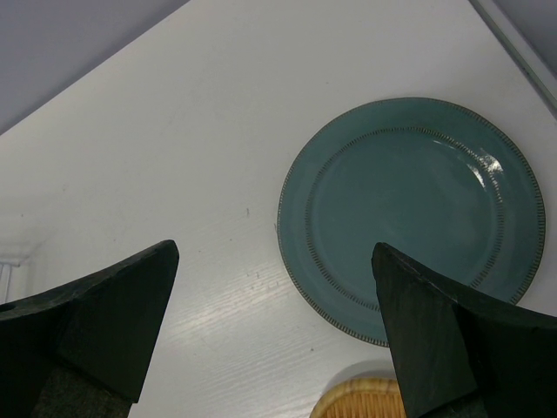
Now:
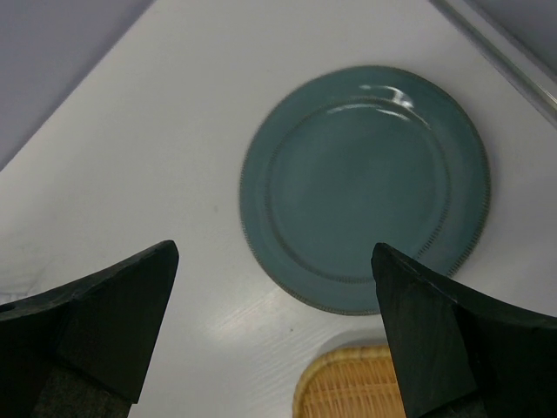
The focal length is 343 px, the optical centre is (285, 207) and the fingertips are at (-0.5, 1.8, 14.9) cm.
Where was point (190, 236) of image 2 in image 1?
[214, 236]
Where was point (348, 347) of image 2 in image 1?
[375, 378]
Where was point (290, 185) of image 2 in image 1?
[333, 202]
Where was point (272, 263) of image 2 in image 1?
[304, 278]
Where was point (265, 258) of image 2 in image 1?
[298, 272]
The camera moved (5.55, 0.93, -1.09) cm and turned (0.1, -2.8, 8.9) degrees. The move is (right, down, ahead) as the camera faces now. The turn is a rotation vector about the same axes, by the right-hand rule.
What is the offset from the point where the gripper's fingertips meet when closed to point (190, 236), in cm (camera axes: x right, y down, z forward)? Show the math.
In image 1: (214, 236)
Lens distortion: small
With the camera's turn undone = (214, 236) rotated by (-0.1, 2.8, -8.9) degrees = (237, 246)
Parallax in x = 237 - 190 = 47 px
Pixels from centre = 237 - 285 = -48 px
Depth = (focal length * move right - pixels from centre * move ahead) / parallax = (343 * 5.55 - (-48) * (-1.09)) / 47 = (1903.65 - 52.32) / 47 = 1851.33 / 47 = 39.4 cm
Right of the camera = (x - centre x) * depth / focal length = (190 - 285) * 39.4 / 343 = -10.9 cm
Down from the camera = (y - centre y) * depth / focal length = (236 - 207) * 39.4 / 343 = 3.3 cm
Offset = (right, down, depth) - fingertips = (-10.9, 3.3, 39.4) - (-0.5, 1.8, 14.9) = (-10.4, 1.5, 24.5) cm
Is that point where the fingertips would close? no
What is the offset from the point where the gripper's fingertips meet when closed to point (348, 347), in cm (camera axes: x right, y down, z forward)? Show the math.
In image 1: (375, 378)
Lens distortion: small
With the camera's turn undone = (375, 378) rotated by (-0.1, 2.8, -8.9) degrees = (419, 364)
Parallax in x = 419 - 348 = 71 px
Pixels from centre = 419 - 285 = 134 px
Depth = (focal length * move right - pixels from centre * move ahead) / parallax = (343 * 5.55 - 134 * (-1.09)) / 71 = (1903.65 - (-146.06)) / 71 = 2049.71 / 71 = 28.9 cm
Right of the camera = (x - centre x) * depth / focal length = (348 - 285) * 28.9 / 343 = 5.3 cm
Down from the camera = (y - centre y) * depth / focal length = (347 - 207) * 28.9 / 343 = 11.8 cm
Offset = (right, down, depth) - fingertips = (5.3, 11.8, 28.9) - (-0.5, 1.8, 14.9) = (5.8, 10.0, 14.0) cm
Is that point where the fingertips would close? no
